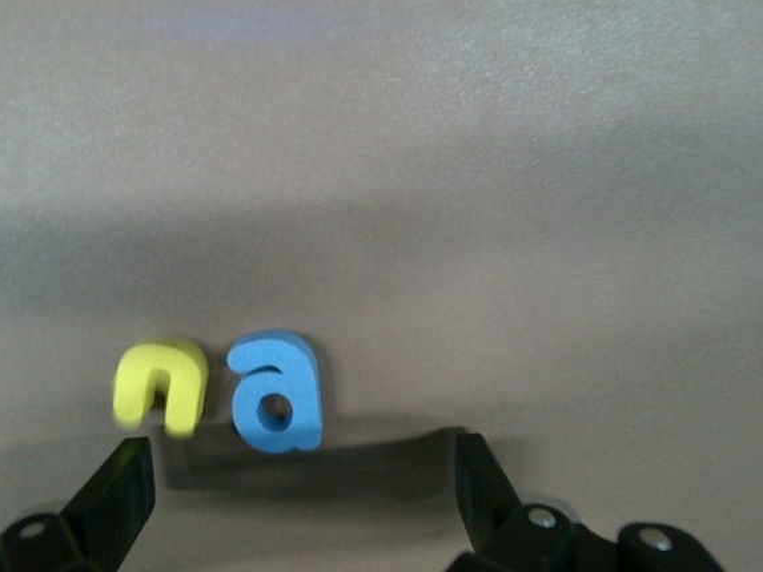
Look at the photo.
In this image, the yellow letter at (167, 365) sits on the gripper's left.
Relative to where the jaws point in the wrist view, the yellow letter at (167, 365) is three centimetres up.
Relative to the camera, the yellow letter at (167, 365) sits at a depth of fourteen centimetres.
